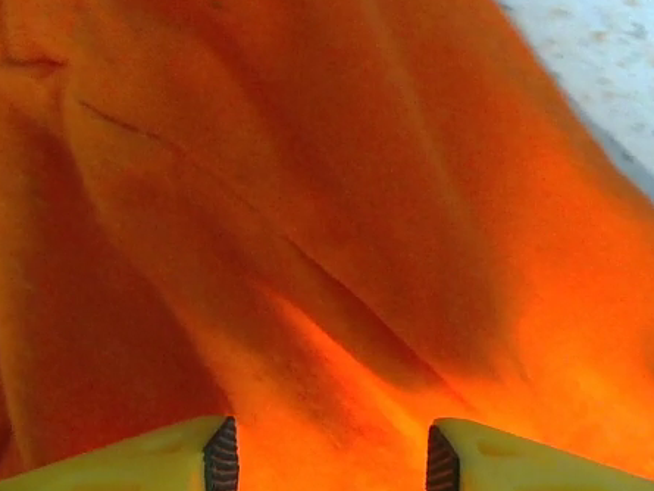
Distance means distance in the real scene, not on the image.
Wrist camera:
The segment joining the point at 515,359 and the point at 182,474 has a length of 3 in.
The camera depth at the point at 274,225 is 4 in.
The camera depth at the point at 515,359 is 5 in.
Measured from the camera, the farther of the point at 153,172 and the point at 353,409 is the point at 353,409.
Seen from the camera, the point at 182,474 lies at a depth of 3 in.
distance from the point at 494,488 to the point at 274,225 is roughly 2 in
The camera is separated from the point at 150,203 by 3 in.
